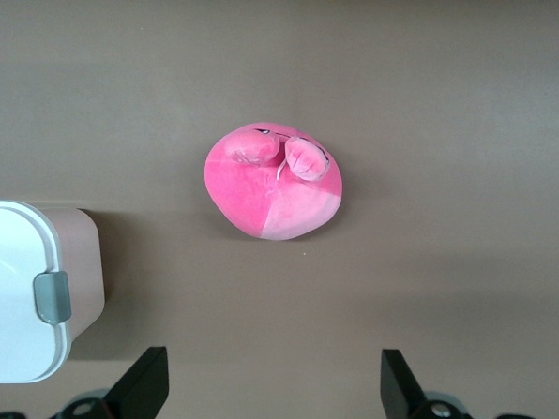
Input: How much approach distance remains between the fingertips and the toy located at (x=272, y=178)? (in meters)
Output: It's 0.274 m.
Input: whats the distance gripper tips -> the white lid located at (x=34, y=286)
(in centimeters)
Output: My estimate: 41.8 cm.
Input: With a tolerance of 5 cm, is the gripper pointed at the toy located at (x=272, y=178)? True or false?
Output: false
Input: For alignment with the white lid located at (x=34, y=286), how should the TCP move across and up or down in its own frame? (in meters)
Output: The gripper should go 0.313 m left and 0.045 m down.
